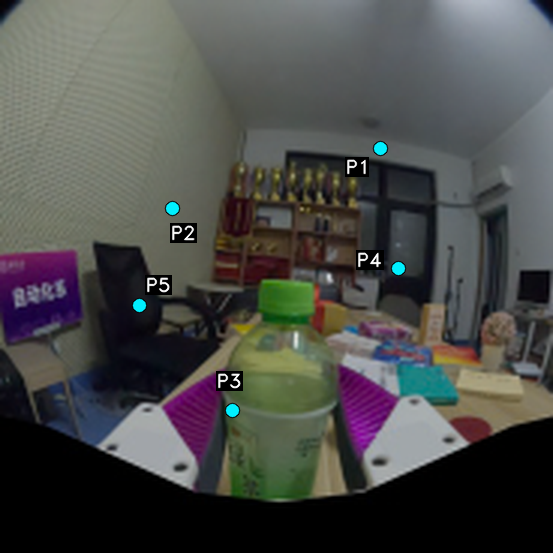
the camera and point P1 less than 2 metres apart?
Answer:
No
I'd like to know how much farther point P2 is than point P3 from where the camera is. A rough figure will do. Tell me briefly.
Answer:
Something like 2.0 metres.
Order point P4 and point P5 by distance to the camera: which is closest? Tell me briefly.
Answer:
Point P5 is in front.
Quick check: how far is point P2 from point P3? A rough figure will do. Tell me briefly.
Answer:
Just about 2.3 metres.
